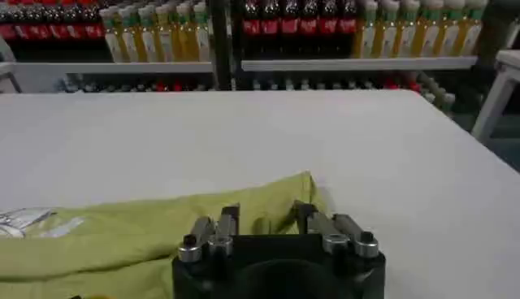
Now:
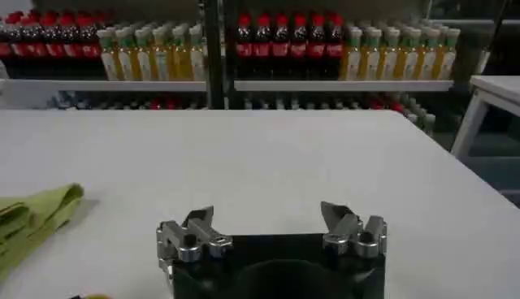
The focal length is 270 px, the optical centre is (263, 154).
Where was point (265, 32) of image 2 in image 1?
[273, 8]
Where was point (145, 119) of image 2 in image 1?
[146, 103]
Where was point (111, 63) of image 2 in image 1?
[116, 44]
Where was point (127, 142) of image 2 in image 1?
[127, 127]
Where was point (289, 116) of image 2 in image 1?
[298, 98]
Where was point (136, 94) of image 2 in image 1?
[142, 76]
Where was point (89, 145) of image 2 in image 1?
[89, 130]
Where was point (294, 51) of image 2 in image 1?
[304, 28]
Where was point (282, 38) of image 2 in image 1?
[291, 14]
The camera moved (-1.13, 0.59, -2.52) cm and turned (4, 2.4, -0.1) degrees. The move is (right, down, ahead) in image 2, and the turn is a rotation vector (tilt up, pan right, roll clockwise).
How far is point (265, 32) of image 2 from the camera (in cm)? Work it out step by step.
In image 1: (273, 8)
Lens distortion: small
Without the rotation = (273, 8) rotated by (-4, -2.4, 0.1) degrees = (262, 32)
Shift in x = 262 − 265 = -3 px, too small to triangulate
Estimated depth ≈ 104.1 cm
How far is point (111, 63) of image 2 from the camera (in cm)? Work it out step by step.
In image 1: (116, 44)
Lens distortion: small
Without the rotation = (116, 44) rotated by (-4, -2.4, 0.1) degrees = (105, 63)
Shift in x = 105 − 111 = -6 px, too small to triangulate
Estimated depth ≈ 109.2 cm
